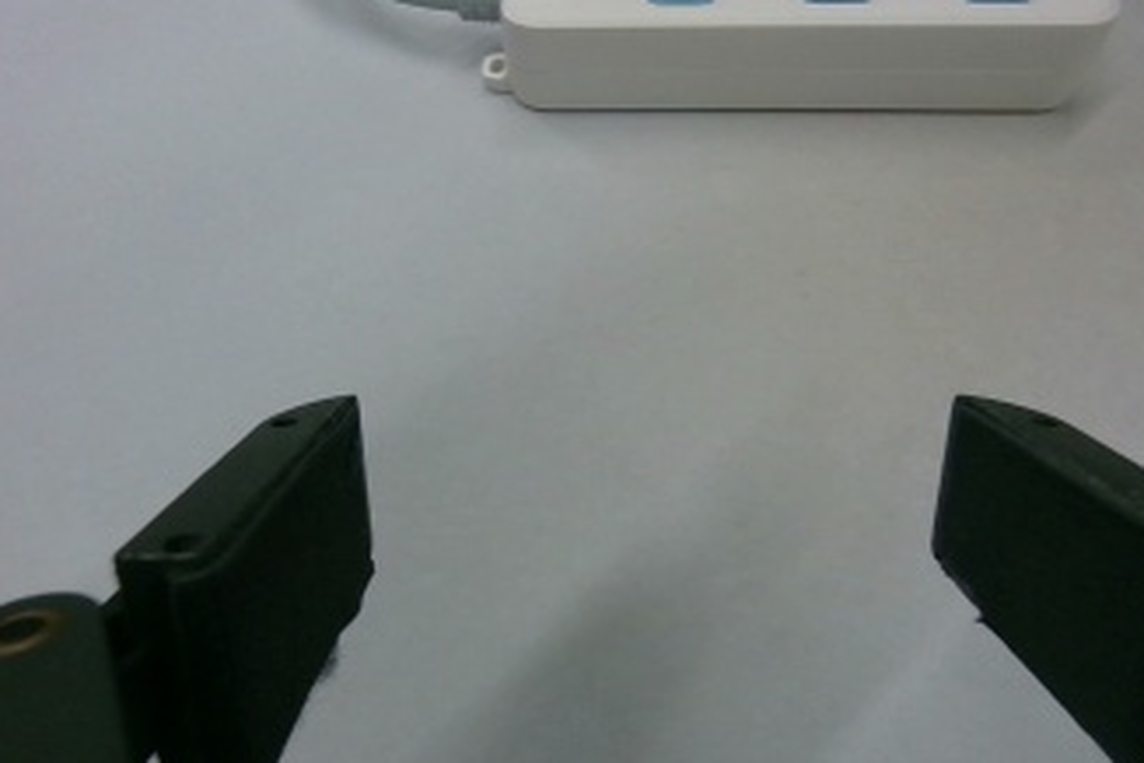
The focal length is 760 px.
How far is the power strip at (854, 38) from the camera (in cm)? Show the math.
Actual size ≈ 15.8 cm
Endpoints: (505, 38), (1103, 38)
Size in the image = 1103 − 505 = 598 px
Depth = focal length × actual size ÷ size in the image = 760 × 15.8 ÷ 598 = 20.1 cm
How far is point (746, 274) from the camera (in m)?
0.187
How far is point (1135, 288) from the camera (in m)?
0.179
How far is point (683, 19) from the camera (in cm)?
20.0
